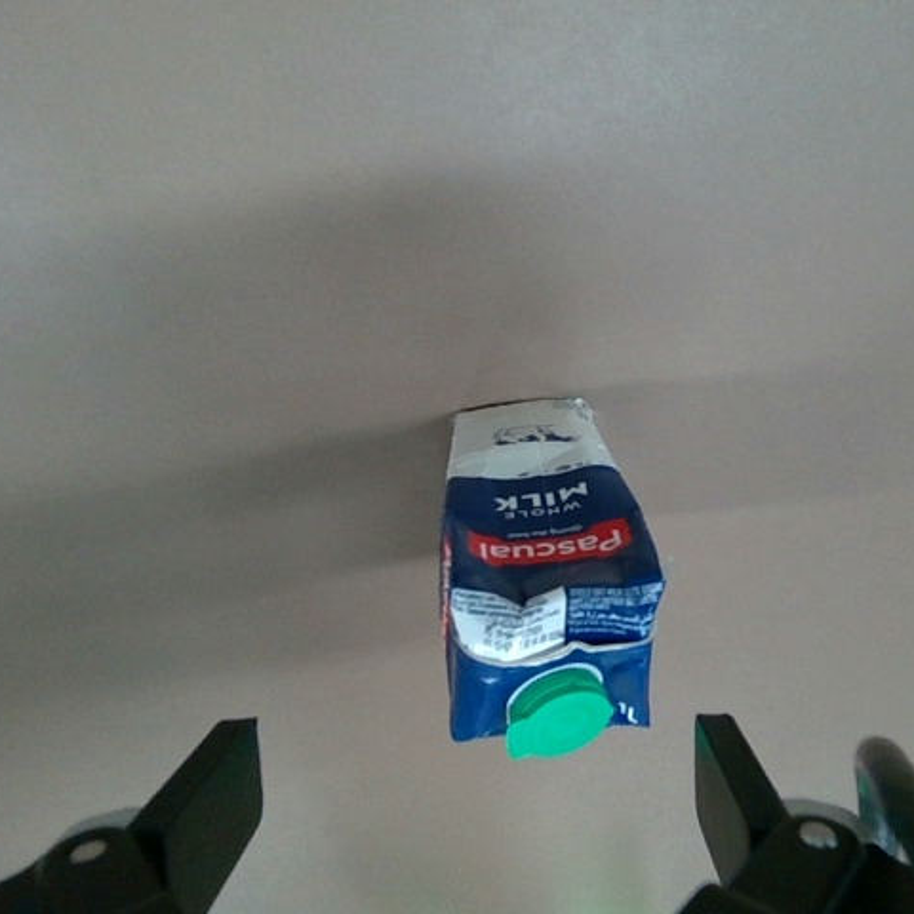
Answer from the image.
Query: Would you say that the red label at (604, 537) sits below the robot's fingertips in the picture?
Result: No.
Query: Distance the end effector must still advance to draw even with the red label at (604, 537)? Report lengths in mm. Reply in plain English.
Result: In the gripper's forward direction, the gap from the tips to the red label at (604, 537) measures 87 millimetres.
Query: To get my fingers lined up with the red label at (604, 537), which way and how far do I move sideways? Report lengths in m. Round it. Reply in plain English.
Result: The lateral shift required before the jaws line up with the red label at (604, 537) is 0.04 metres right.
